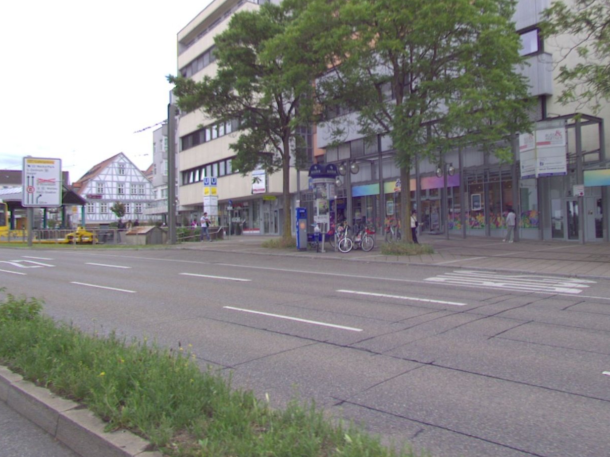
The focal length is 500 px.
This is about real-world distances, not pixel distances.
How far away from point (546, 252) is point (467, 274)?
21.3 ft

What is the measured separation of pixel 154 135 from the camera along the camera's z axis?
226 feet

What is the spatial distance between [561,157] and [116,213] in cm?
5911

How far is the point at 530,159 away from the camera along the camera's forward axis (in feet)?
75.8

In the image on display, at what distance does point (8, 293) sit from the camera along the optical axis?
1069 centimetres

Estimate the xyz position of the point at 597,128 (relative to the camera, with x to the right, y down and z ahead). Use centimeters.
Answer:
(1463, -486, 2405)

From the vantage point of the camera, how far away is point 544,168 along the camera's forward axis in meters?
22.5

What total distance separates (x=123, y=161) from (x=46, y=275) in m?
65.0

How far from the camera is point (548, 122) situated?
73.4ft

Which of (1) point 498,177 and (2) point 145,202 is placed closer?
(1) point 498,177

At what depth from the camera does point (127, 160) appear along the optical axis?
76.0 m

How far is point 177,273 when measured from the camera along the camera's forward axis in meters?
15.3

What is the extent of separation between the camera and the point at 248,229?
48.9 meters

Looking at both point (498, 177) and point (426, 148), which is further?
point (498, 177)

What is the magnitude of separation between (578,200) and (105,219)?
65583 mm

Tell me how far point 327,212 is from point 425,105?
1036 cm

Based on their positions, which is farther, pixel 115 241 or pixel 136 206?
pixel 136 206

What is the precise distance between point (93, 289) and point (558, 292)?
33.4 ft

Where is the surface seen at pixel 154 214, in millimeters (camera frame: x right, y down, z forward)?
(-18829, -1759, 65066)

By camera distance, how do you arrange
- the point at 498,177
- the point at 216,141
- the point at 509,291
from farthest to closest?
1. the point at 216,141
2. the point at 498,177
3. the point at 509,291

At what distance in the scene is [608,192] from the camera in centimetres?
2306

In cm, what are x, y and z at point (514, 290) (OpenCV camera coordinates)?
(470, 136, 1105)

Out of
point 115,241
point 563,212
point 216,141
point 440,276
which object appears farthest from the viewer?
point 216,141
